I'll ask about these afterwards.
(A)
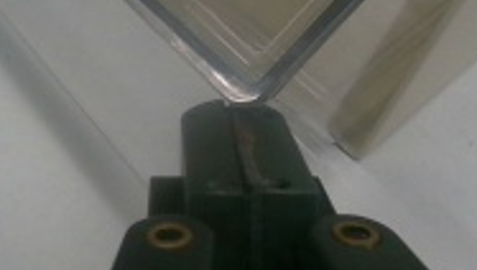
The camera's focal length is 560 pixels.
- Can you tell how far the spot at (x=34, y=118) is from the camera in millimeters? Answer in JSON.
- {"answer_mm": 183}
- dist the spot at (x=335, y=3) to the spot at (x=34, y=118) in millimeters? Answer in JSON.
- {"answer_mm": 124}
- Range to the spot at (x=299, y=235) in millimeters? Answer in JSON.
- {"answer_mm": 84}
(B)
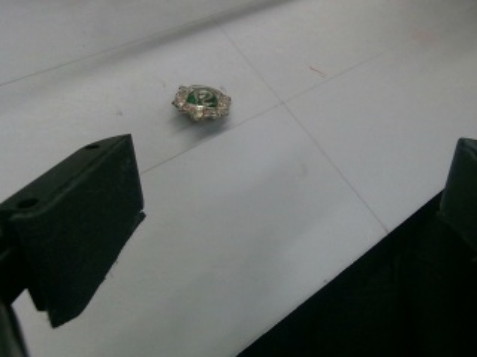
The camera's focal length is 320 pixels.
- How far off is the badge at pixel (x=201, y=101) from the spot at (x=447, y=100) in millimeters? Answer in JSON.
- {"answer_mm": 187}
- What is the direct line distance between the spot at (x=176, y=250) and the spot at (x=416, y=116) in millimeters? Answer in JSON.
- {"answer_mm": 190}
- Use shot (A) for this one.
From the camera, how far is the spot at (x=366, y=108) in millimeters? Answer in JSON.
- {"answer_mm": 164}
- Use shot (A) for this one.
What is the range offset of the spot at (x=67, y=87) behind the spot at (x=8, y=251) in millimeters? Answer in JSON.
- {"answer_mm": 26}
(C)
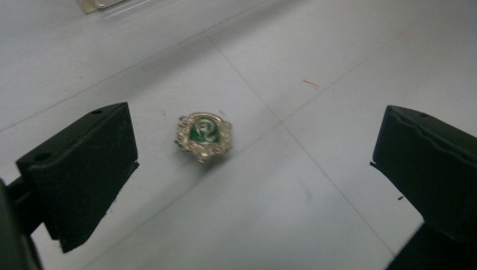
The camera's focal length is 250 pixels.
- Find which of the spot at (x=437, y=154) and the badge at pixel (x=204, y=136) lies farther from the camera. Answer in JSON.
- {"answer": "badge at pixel (x=204, y=136)"}
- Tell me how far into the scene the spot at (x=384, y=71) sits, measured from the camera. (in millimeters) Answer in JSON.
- {"answer_mm": 200}
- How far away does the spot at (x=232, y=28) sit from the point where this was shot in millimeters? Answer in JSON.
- {"answer_mm": 191}
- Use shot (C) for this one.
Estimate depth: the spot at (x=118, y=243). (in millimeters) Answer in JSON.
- {"answer_mm": 129}
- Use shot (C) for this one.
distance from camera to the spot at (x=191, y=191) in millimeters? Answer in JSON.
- {"answer_mm": 144}
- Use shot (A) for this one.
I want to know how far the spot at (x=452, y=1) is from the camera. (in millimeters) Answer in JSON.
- {"answer_mm": 130}
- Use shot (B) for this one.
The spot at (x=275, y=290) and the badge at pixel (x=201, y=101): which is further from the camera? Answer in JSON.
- {"answer": "badge at pixel (x=201, y=101)"}
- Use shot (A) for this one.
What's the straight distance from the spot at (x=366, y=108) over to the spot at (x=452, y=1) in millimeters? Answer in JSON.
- {"answer_mm": 43}
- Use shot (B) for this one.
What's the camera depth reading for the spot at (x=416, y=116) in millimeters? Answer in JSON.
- {"answer_mm": 225}
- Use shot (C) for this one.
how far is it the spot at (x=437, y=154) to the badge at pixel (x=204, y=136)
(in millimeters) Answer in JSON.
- {"answer_mm": 109}
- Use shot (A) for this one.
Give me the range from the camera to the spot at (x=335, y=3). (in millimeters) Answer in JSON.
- {"answer_mm": 94}
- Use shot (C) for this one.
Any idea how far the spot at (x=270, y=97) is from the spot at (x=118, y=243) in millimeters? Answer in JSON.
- {"answer_mm": 129}
